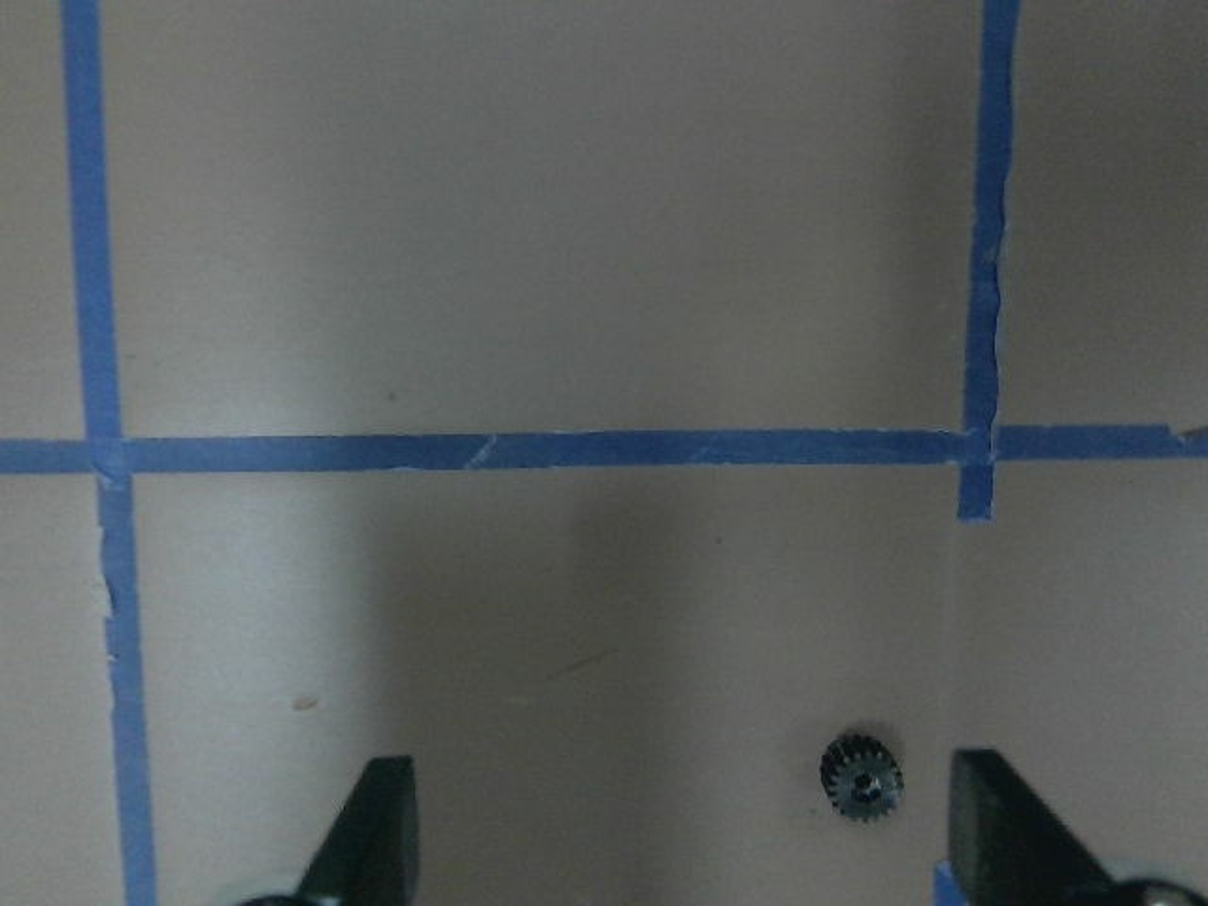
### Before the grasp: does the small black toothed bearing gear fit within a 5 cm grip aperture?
yep

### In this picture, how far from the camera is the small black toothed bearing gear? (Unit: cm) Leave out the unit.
25.5

